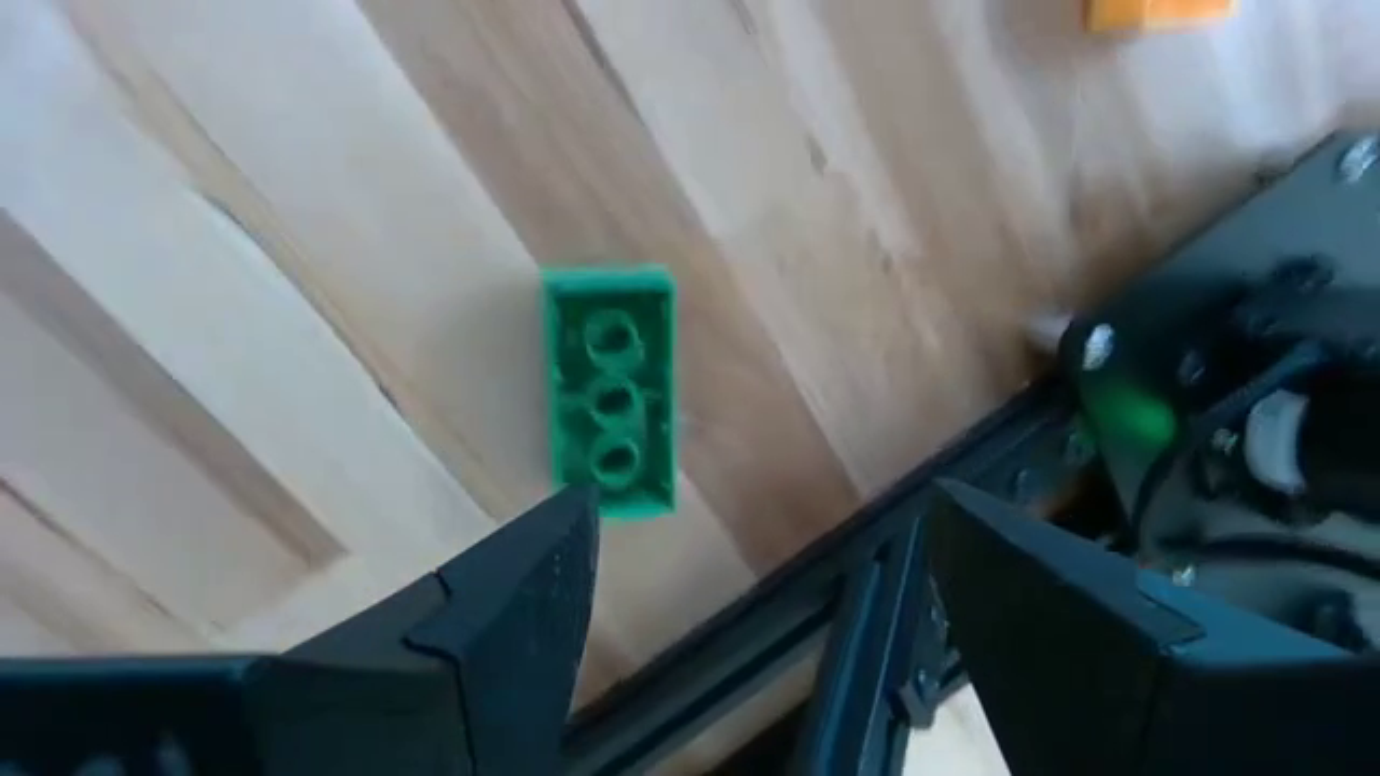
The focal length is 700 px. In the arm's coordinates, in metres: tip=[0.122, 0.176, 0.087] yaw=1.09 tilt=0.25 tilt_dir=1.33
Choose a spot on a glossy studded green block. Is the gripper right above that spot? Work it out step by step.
Glossy studded green block: pixel (611, 305)
Spot straight below the gripper: (668, 371)
Offset right in the image ≈ -0.015 m
Offset up in the image ≈ 0.018 m
Image right, in the arm's axes = (cos(yaw), sin(yaw)) = (cos(1.09), sin(1.09)) = (0.462, 0.887)
Image up, in the arm's axes = (-sin(yaw), cos(yaw)) = (-0.887, 0.462)
Move = offset right × image right + offset up × image up = -0.015 × (0.462, 0.887) + 0.018 × (-0.887, 0.462) = (-0.023, -0.005) m
Target = tip + move = (0.122, 0.176) + (-0.023, -0.005) = (0.099, 0.171) m
Length of the move = √((-0.023)² + (-0.005)²) = 0.024 m
Lined up (within 0.02 m)? 0.024 ≥ 0.02, so no
